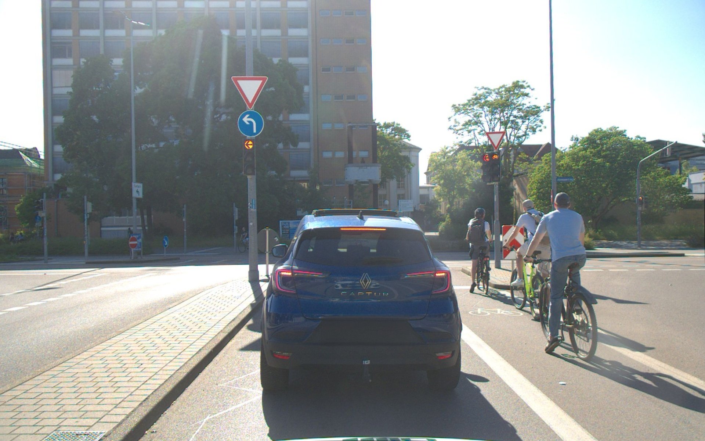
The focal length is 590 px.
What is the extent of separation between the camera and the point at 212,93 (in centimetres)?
5726

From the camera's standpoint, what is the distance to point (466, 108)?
7101 cm

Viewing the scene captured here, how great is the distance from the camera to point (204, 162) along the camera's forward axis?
50400 mm

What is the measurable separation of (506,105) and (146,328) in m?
61.5

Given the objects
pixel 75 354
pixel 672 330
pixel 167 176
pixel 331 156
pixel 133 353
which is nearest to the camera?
pixel 133 353

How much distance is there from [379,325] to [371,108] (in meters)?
76.4

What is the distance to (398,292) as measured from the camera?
4.85 meters

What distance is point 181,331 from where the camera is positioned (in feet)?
24.7

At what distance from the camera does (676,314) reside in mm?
9759

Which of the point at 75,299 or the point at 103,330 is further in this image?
the point at 75,299

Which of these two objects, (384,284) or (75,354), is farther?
(75,354)

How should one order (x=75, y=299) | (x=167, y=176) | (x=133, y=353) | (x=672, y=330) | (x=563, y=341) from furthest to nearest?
(x=167, y=176)
(x=75, y=299)
(x=672, y=330)
(x=563, y=341)
(x=133, y=353)

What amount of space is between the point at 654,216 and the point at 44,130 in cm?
7220

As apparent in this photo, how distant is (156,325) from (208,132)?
43710 millimetres

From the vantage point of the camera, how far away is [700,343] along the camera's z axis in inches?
295

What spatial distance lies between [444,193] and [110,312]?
70535mm

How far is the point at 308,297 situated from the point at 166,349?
2.34 meters

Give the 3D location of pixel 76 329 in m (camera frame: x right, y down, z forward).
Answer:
(-4.03, 1.53, 8.48)

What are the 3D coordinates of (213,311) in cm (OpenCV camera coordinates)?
(-222, 139, 911)

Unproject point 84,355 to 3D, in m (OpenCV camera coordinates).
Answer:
(-2.83, 1.37, 6.14)

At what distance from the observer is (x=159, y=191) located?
5119cm

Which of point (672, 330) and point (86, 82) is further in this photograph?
point (86, 82)

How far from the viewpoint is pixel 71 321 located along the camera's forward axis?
9307mm
